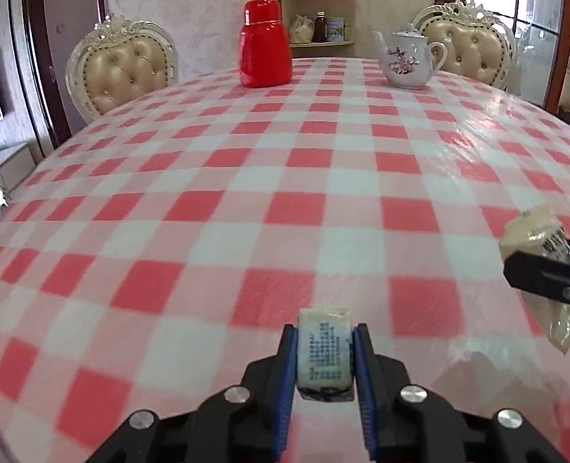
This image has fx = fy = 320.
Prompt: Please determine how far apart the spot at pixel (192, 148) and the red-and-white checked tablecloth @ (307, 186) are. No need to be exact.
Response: 22 cm

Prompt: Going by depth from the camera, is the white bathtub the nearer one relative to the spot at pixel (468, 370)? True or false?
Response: There isn't a white bathtub in this view.

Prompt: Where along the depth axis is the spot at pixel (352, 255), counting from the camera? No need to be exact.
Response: 26 cm

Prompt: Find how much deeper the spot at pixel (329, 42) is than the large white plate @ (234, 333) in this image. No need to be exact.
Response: I can't answer that: there isn't a large white plate in the photo.

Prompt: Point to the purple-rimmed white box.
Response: I can't see the purple-rimmed white box here.

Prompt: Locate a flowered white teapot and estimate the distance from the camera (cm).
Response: (405, 59), 64 cm

